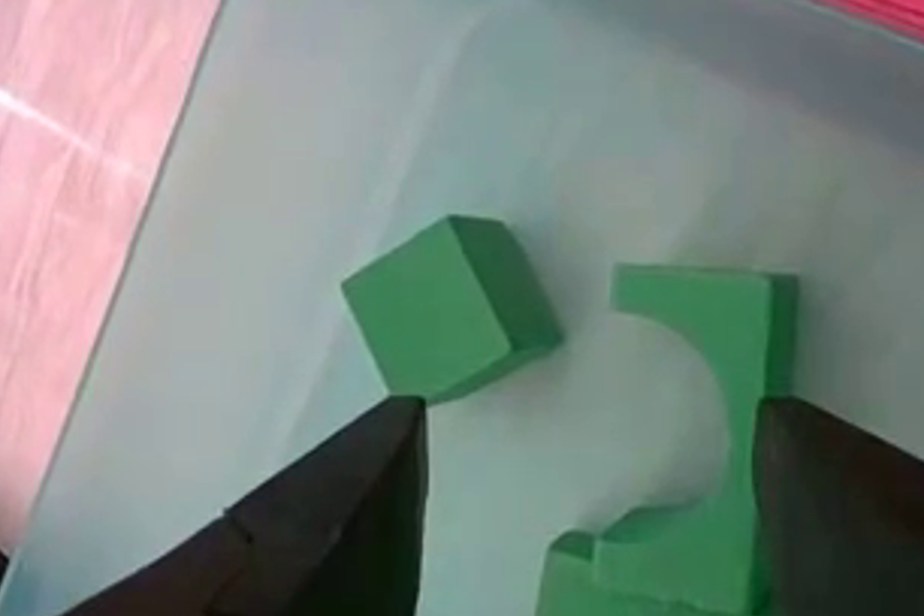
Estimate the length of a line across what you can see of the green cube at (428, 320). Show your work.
Physical span ≈ 3.9 cm
Opposite edges: (369, 350), (531, 269)
Span in the image = √((531 − 369)² + (350 − 269)²) = 181 px
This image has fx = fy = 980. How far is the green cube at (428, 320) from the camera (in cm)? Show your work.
Depth = focal length × physical span ÷ span in the image = 980 × 3.9 ÷ 181 = 21.1 cm
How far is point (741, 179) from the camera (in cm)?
20.0
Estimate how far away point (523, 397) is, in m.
0.22
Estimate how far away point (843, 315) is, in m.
0.19
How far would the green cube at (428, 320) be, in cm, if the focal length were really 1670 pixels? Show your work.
Depth = focal length × physical span ÷ span in the image = 1670 × 3.9 ÷ 181 = 36.0 cm
